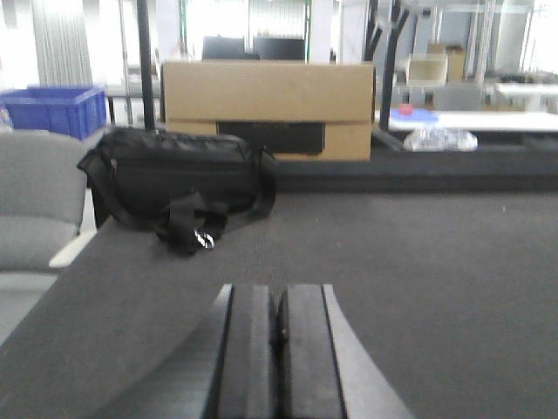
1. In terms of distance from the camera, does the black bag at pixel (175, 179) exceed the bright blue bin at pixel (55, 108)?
No
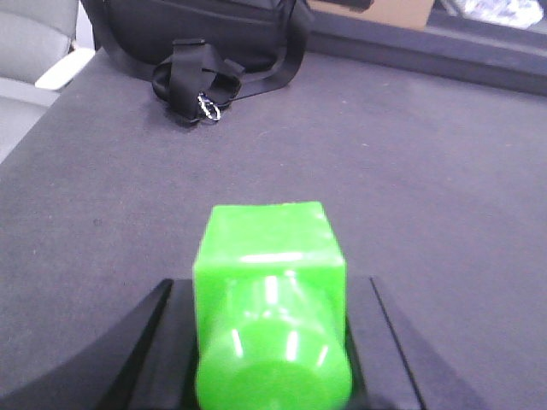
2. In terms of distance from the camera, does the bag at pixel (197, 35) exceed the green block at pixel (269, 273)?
Yes
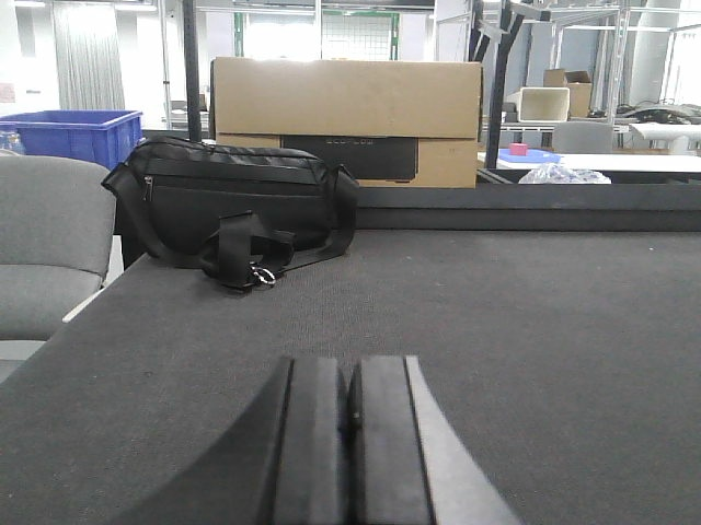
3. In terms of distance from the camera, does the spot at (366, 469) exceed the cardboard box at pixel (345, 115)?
No
